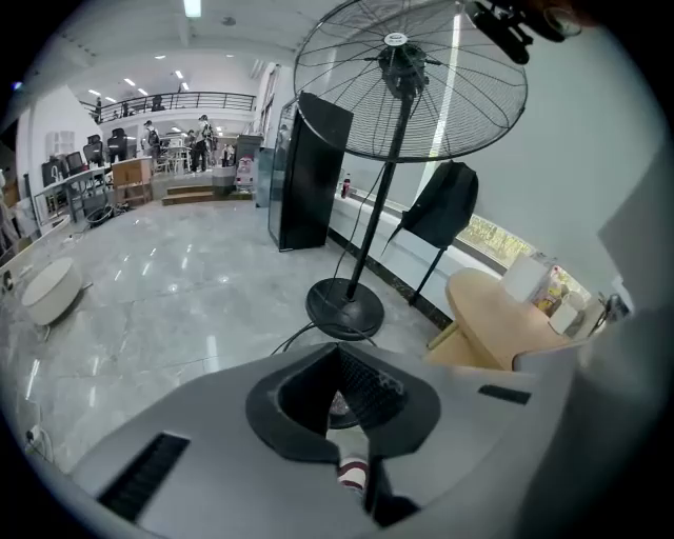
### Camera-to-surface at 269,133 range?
I'd estimate 2782 millimetres.

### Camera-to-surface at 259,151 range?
I'd estimate 1619 millimetres.

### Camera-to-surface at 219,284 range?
I'd estimate 729 millimetres.

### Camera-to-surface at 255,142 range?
I'd estimate 2443 millimetres.

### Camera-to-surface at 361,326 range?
I'd estimate 670 millimetres.

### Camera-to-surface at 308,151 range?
I'd estimate 838 millimetres.

